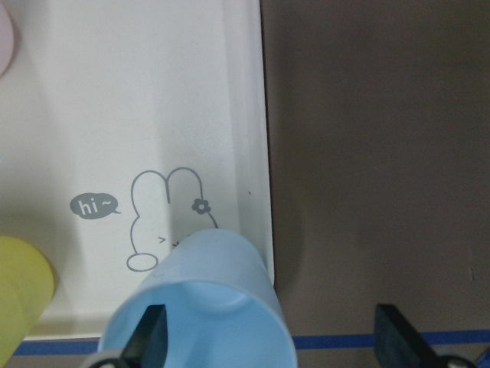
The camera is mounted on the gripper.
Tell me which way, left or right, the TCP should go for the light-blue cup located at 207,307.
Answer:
Compared with the jaws, the light-blue cup located at 207,307 is off to the left.
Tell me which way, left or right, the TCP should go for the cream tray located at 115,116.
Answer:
Compared with the jaws, the cream tray located at 115,116 is off to the left.
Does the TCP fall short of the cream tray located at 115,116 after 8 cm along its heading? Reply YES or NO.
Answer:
NO
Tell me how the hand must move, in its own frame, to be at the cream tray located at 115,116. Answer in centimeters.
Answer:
The hand-frame displacement from the fingertips to the cream tray located at 115,116 is 8.6 cm to the left, 9.1 cm up and 4.8 cm forward.
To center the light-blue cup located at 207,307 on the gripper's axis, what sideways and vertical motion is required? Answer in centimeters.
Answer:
In gripper coordinates, pointing the fingers straight at the light-blue cup located at 207,307 calls for a shift of 3.7 cm to the left and 2.3 cm down.
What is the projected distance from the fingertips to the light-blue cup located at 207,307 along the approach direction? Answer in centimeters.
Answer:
Moving straight along its axis, the tool tip reaches the level of the light-blue cup located at 207,307 after 5.3 cm.
